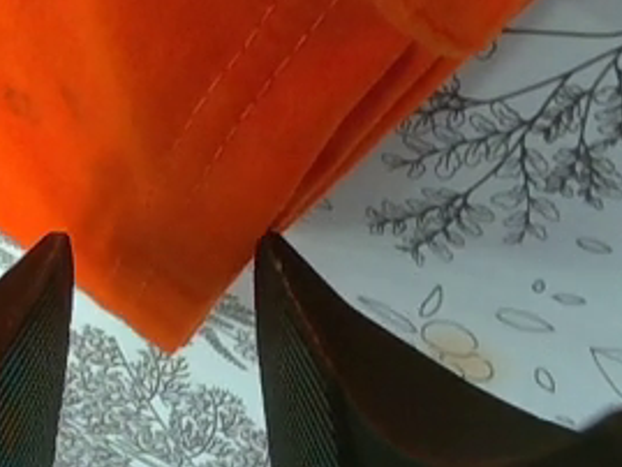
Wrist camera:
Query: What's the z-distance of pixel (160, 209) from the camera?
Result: Pixel (160, 209) lies at roughly 0.140 metres from the camera.
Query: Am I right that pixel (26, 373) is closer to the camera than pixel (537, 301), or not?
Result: yes
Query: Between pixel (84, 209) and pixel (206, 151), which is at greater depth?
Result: Of pixel (84, 209) and pixel (206, 151), the one with the larger depth is pixel (84, 209).
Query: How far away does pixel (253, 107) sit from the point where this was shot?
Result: Pixel (253, 107) appears at a camera distance of 0.124 metres.
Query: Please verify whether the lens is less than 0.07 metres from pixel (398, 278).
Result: no
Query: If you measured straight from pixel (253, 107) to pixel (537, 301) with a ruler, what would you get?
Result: Measured point to point, pixel (253, 107) and pixel (537, 301) are 0.060 metres apart.
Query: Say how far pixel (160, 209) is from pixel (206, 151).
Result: Between pixel (160, 209) and pixel (206, 151), the distance is 0.015 metres.
